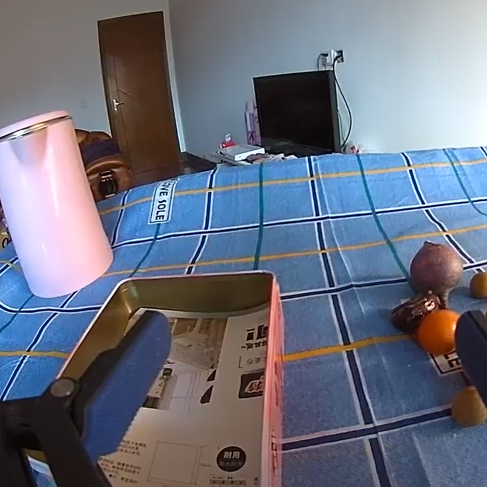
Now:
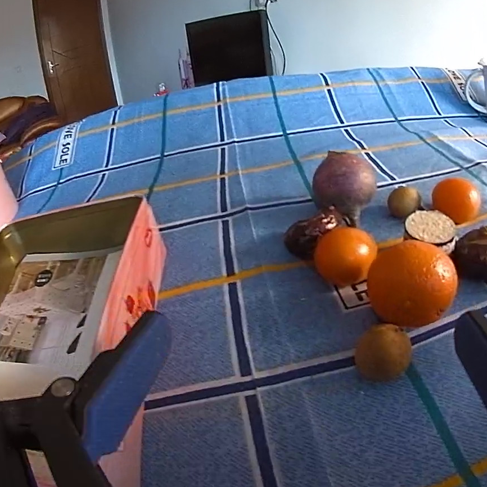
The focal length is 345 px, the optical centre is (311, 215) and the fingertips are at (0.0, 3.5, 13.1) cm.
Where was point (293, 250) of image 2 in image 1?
[399, 326]
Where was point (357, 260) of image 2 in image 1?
[451, 336]
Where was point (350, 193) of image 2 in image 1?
[444, 280]
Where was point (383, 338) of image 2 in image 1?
[472, 396]
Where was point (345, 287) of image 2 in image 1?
[439, 356]
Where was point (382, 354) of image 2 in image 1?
[470, 407]
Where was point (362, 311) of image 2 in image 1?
[454, 375]
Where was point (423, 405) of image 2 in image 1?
out of view
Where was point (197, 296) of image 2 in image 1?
[320, 360]
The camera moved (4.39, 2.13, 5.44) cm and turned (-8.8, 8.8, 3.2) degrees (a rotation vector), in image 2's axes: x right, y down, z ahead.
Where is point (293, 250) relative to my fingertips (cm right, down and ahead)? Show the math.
In image 1: (399, 326)
Lens distortion: too large to triangulate
Estimated depth ≈ 22.0 cm
Right of the camera = (x - centre x) * depth / focal length = (293 - 311) * 22.0 / 345 = -1.1 cm
Down from the camera = (y - centre y) * depth / focal length = (250 - 215) * 22.0 / 345 = 2.2 cm
From the fingertips = (right, down, depth) - fingertips = (-1.1, 2.2, 22.0) - (0.0, 3.5, 13.1) = (-1.1, -1.3, 8.9) cm
Is that point where the fingertips would close? no
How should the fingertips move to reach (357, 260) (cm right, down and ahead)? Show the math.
In image 1: (451, 336)
Lens distortion: too large to triangulate
Estimated depth ≈ 19.2 cm
Right of the camera = (x - centre x) * depth / focal length = (357 - 311) * 19.2 / 345 = 2.6 cm
Down from the camera = (y - centre y) * depth / focal length = (260 - 215) * 19.2 / 345 = 2.5 cm
From the fingertips = (right, down, depth) - fingertips = (2.6, 2.5, 19.2) - (0.0, 3.5, 13.1) = (2.6, -1.0, 6.1) cm
Is that point where the fingertips would close? no
